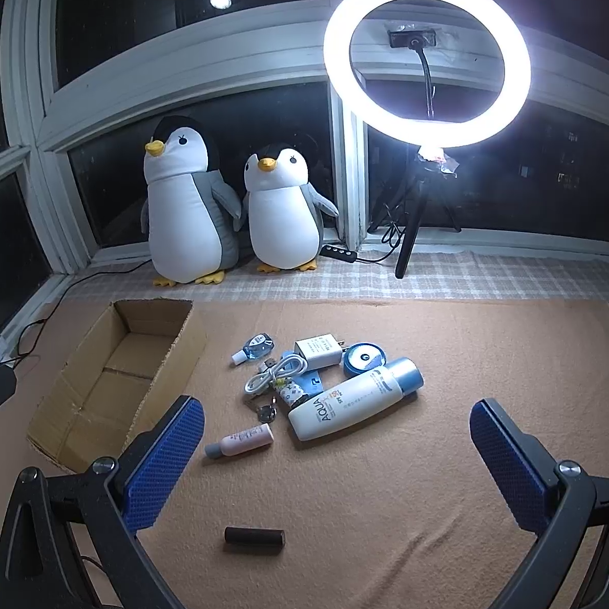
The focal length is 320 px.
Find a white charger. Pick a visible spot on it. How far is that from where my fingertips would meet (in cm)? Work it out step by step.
Where the fingertips would meet: at (338, 394), depth ~ 12.9 cm
White charger: at (318, 352), depth ~ 35.9 cm
Forward = object depth - fingertip depth = 35.9 - 12.9 = 23.0 cm
Right of the fingertips ~ -2.1 cm
Down from the fingertips ~ 1.5 cm
Total distance = sqrt(forward**2 + right**2 + down**2) = sqrt(23.0**2 + (-2.1)**2 + 1.5**2) = 23.1 cm
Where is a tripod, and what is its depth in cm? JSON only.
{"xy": [426, 59], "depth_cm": 35.0}
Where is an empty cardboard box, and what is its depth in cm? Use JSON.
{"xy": [73, 413], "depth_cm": 29.9}
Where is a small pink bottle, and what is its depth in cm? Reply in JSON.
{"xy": [242, 439], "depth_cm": 28.3}
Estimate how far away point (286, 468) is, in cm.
27.7
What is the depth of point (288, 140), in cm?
51.1
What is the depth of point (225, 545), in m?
0.212
